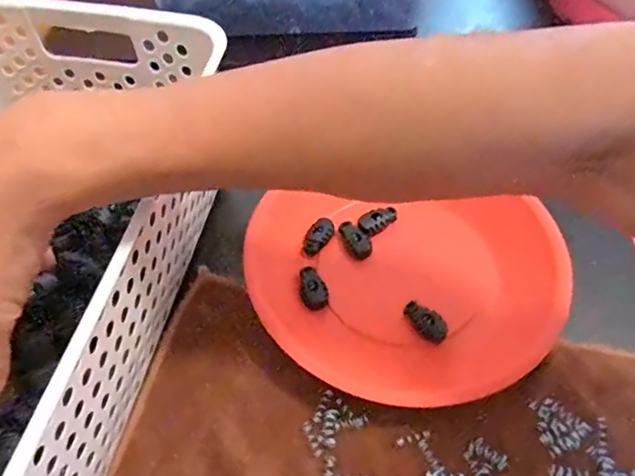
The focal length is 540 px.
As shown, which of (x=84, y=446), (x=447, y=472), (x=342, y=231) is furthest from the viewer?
(x=342, y=231)

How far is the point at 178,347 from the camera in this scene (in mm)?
327

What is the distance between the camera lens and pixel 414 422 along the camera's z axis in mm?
291

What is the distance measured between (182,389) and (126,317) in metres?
0.08

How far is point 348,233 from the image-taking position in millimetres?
361

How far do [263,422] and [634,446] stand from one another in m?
0.20

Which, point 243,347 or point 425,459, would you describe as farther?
point 243,347

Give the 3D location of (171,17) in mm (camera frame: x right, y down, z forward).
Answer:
(-89, -134, 327)

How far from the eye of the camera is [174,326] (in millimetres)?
335

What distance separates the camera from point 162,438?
11.58 inches

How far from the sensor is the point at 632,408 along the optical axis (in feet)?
0.98

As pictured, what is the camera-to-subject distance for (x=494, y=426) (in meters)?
0.29

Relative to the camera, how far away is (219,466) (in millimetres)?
284

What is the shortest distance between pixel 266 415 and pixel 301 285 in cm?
8.2

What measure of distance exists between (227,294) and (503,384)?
172mm

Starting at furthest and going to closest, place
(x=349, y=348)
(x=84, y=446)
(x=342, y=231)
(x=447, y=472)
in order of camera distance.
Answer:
(x=342, y=231) → (x=349, y=348) → (x=447, y=472) → (x=84, y=446)

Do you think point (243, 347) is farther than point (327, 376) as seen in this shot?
Yes

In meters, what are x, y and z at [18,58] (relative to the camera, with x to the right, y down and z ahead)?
(-0.206, -0.123, 0.371)

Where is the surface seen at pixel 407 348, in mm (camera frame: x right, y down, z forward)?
(53, 66, 318)

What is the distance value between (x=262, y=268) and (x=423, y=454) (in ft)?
0.46

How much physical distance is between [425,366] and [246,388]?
0.10 meters

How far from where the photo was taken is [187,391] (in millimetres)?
310

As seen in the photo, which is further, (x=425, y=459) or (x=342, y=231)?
(x=342, y=231)
